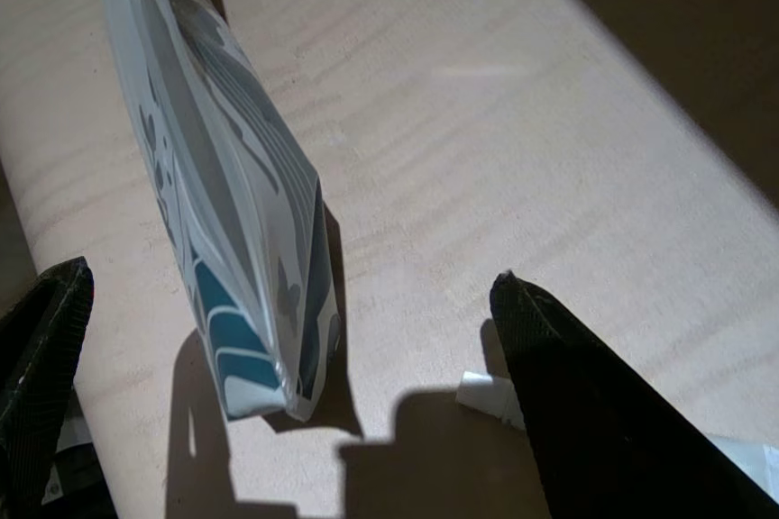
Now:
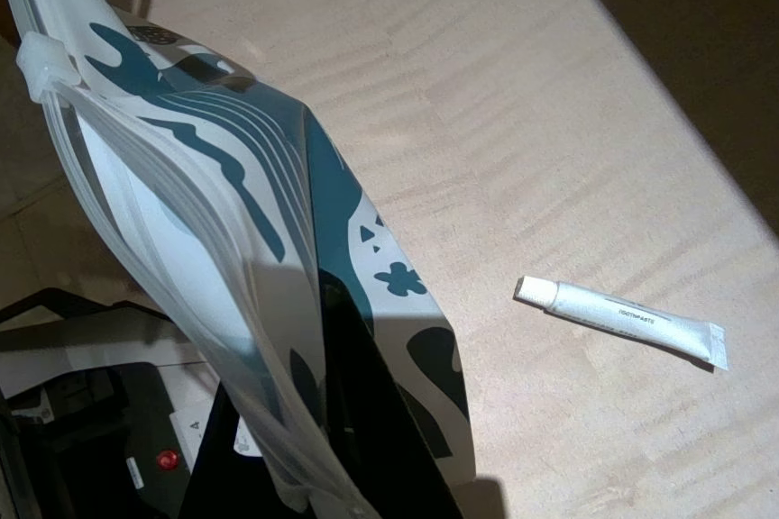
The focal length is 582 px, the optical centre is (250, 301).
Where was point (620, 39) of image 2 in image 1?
[601, 35]
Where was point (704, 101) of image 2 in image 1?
[731, 110]
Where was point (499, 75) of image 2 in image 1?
[436, 94]
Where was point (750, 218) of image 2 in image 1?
out of view
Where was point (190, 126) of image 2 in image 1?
moved
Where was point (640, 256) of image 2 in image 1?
[645, 339]
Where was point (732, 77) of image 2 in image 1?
[773, 73]
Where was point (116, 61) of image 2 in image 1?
moved
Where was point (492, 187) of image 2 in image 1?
[427, 244]
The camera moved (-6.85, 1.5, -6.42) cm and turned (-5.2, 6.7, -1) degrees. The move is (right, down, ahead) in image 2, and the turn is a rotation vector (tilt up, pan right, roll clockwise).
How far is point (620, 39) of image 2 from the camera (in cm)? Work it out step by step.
Same point in image 1: (601, 35)
Lens distortion: small
With the camera's turn undone = (601, 35) rotated by (5.2, -6.7, 1) degrees = (532, -7)
Parallax in x = 532 - 620 = -88 px
Pixels from centre = 532 - 250 = 282 px
Depth = (focal length * move right - pixels from centre * move ahead) / parallax = (582 * (-6.85) - 282 * (-6.42)) / (-88) = (-3986.7 - (-1810.44)) / (-88) = -2176.26 / (-88) = 24.7 cm
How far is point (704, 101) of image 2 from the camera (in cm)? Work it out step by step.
Same point in image 1: (731, 110)
Lens distortion: small
With the camera's turn undone = (731, 110) rotated by (5.2, -6.7, 1) degrees = (642, 76)
Parallax in x = 642 - 704 = -62 px
Pixels from centre = 642 - 250 = 392 px
Depth = (focal length * move right - pixels from centre * move ahead) / parallax = (582 * (-6.85) - 392 * (-6.42)) / (-62) = (-3986.7 - (-2516.64)) / (-62) = -1470.06 / (-62) = 23.7 cm
